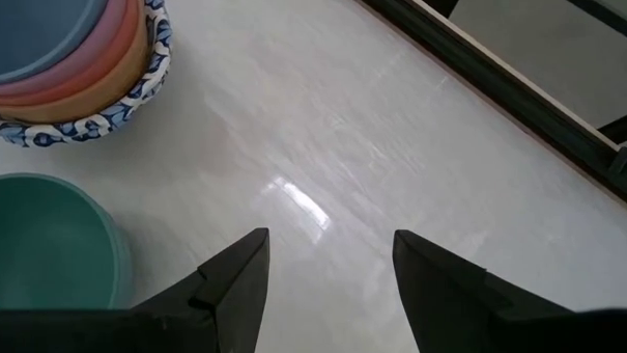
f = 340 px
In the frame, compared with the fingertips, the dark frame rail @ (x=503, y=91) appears higher.
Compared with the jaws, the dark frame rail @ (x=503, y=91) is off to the right.
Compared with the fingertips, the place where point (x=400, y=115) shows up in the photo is higher.
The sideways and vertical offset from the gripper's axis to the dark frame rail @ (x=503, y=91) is 19 cm right and 3 cm up.
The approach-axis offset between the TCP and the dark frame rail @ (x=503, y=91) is 24 cm.
